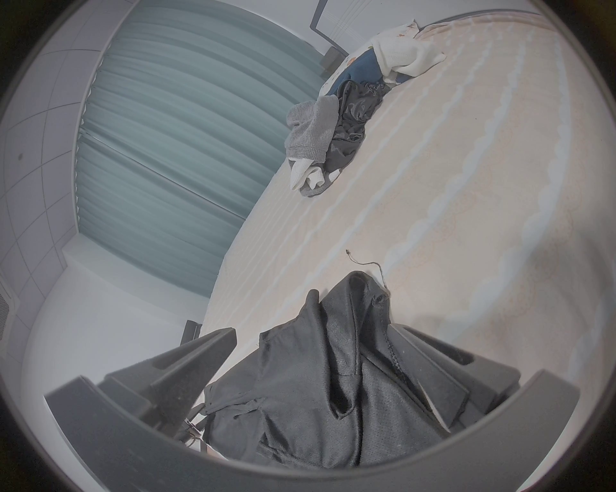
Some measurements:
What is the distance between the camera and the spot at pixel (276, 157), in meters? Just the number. 1.38
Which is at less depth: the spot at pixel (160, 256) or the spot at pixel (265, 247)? spot at pixel (265, 247)
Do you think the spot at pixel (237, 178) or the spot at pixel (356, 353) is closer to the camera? spot at pixel (356, 353)
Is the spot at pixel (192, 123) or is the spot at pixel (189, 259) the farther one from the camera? spot at pixel (189, 259)
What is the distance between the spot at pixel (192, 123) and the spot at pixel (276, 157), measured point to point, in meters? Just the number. 0.83
